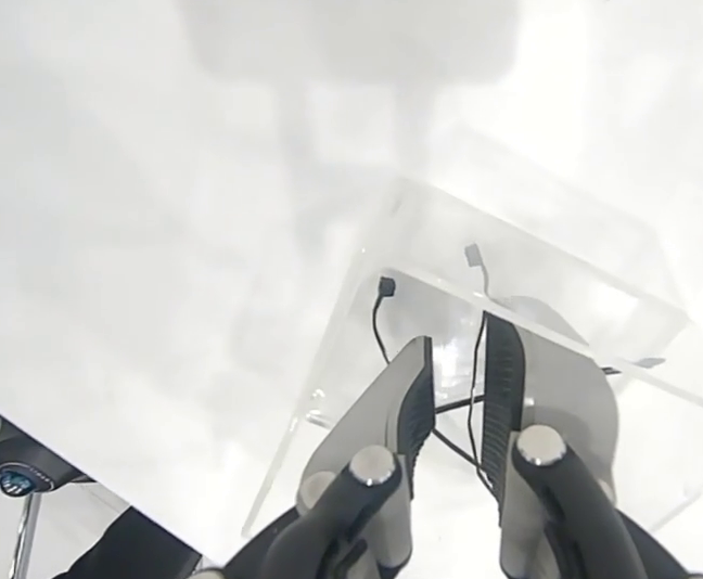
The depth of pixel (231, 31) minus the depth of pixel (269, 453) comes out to -7 cm.
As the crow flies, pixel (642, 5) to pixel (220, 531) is 23 cm.
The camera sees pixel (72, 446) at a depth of 20 cm.
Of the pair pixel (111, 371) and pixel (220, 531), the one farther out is pixel (220, 531).
